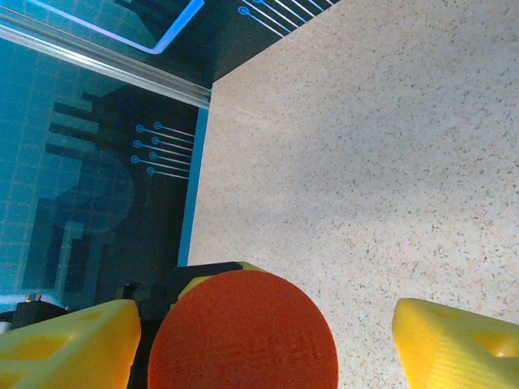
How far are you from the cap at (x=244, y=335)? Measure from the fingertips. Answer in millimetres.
About 10 millimetres.

